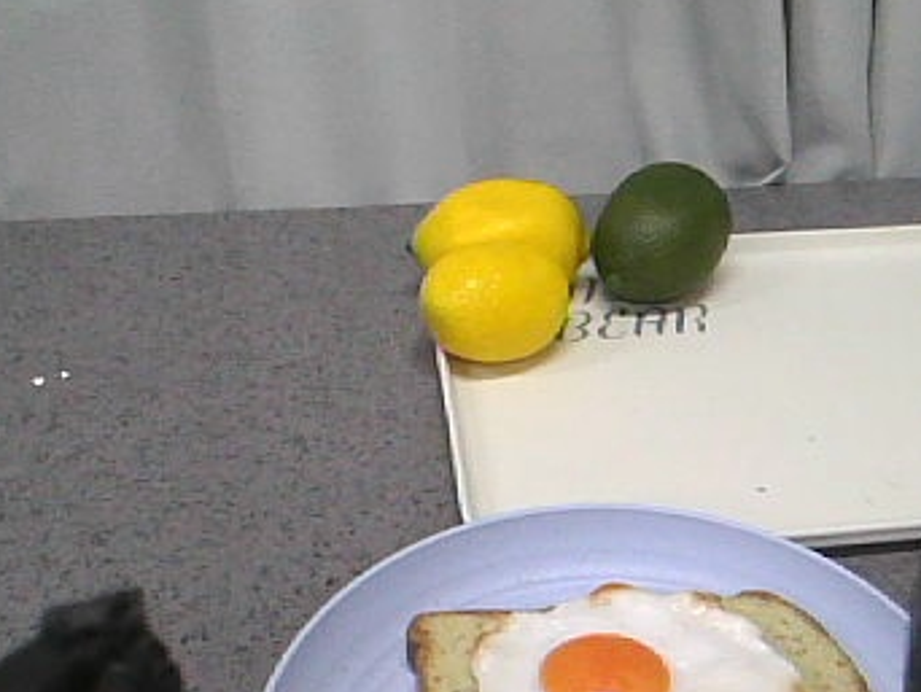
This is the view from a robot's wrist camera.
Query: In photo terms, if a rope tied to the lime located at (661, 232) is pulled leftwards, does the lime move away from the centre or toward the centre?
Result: Toward the centre
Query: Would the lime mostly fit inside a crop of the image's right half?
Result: Yes
